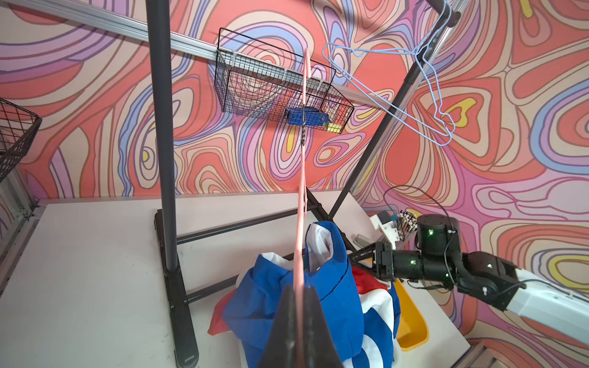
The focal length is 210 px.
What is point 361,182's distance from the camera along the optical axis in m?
1.112

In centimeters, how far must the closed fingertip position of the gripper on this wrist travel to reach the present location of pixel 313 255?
42.8

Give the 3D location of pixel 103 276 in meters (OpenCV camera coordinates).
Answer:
(-0.440, 0.205, 0.472)

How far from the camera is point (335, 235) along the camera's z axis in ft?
1.580

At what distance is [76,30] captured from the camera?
16.52 inches

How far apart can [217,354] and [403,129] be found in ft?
3.185

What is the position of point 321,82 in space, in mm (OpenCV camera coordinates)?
(83, -301, 671)

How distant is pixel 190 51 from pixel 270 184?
0.535m

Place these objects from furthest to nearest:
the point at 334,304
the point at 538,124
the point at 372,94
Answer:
1. the point at 372,94
2. the point at 538,124
3. the point at 334,304

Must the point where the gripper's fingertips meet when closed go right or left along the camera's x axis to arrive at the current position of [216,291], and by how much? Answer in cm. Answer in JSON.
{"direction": "left", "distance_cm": 19.4}

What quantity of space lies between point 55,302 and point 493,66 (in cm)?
126.9

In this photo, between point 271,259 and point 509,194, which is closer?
point 271,259

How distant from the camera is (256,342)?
33.2 centimetres

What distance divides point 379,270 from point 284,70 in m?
0.549

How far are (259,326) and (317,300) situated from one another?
0.312 metres

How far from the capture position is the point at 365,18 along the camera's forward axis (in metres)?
0.657

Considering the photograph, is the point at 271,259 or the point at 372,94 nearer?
the point at 271,259

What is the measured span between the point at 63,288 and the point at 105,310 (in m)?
0.102

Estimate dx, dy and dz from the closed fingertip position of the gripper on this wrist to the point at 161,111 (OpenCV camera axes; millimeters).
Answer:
(-179, -137, 179)

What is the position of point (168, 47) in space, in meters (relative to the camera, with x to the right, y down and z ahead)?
(-0.149, -0.147, 0.241)

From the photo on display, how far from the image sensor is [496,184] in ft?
2.106

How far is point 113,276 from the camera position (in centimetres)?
47.9

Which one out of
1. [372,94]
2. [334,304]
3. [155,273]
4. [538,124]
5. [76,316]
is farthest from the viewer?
[372,94]

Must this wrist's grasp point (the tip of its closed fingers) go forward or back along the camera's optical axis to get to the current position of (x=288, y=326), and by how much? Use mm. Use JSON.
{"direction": "back", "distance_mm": 26}

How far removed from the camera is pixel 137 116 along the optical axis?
1.823 ft

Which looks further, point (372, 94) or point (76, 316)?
point (372, 94)

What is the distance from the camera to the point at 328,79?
73.3cm
